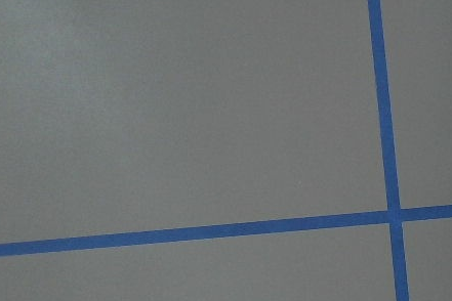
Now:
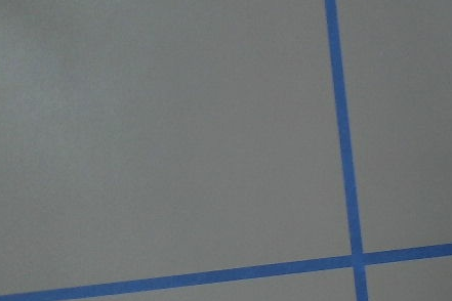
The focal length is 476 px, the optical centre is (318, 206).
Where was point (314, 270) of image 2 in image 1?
[347, 226]
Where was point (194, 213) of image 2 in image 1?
[220, 162]
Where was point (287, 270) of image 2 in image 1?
[318, 225]
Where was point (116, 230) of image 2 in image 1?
[136, 179]
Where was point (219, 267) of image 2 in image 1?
[246, 221]
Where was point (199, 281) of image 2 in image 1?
[224, 234]
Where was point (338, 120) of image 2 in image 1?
[377, 66]
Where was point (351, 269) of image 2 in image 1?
[386, 225]
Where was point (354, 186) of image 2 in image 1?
[391, 138]
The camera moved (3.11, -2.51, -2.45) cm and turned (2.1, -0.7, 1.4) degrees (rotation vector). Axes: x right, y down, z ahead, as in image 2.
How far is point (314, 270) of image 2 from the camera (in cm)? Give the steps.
Match in image 1: (347, 226)
Lens distortion: small
Without the rotation = (347, 226) rotated by (-2.1, 0.7, -1.4) degrees = (354, 243)
Parallax in x = 354 − 314 = 40 px
Pixels from centre = 354 − 318 = 36 px
Depth = (focal length × move right − pixels from centre × move ahead) ÷ parallax = (476 × 3.11 − 36 × (-2.45)) ÷ 40 = (1480.36 − (-88.2)) ÷ 40 = 1568.56 ÷ 40 = 39.2 cm
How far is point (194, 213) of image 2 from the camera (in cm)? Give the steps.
Match in image 1: (220, 162)
Lens distortion: small
Without the rotation = (220, 162) rotated by (-2.1, 0.7, -1.4) degrees = (225, 182)
Parallax in x = 225 − 194 = 31 px
Pixels from centre = 225 − 318 = -93 px
Depth = (focal length × move right − pixels from centre × move ahead) ÷ parallax = (476 × 3.11 − (-93) × (-2.45)) ÷ 31 = (1480.36 − 227.85) ÷ 31 = 1252.51 ÷ 31 = 40.4 cm
